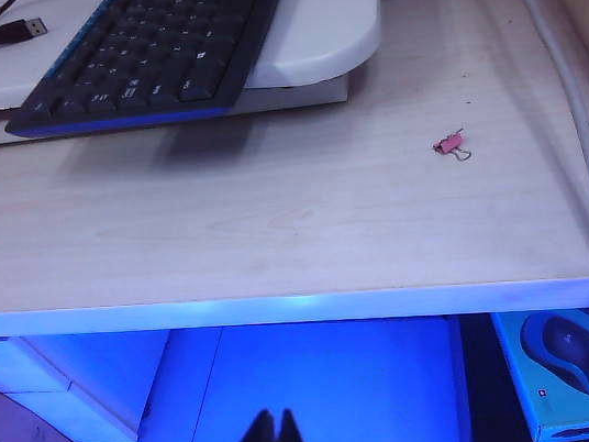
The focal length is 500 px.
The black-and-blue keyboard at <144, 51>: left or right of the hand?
Left, that's it.
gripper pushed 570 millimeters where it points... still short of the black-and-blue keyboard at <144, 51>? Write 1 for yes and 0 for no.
0
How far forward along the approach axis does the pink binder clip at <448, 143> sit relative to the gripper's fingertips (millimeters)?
Looks like 235 millimeters.
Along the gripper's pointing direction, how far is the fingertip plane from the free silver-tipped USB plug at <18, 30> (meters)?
About 0.37 meters, forward only.
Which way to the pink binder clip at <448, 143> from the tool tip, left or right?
The answer is right.
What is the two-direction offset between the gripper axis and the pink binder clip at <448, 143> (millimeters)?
The alignment correction needed for the pink binder clip at <448, 143> in the gripper's frame is 81 millimeters to the right and 39 millimeters down.
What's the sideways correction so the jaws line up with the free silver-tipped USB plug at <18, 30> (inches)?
For the free silver-tipped USB plug at <18, 30>: 10 inches to the left.
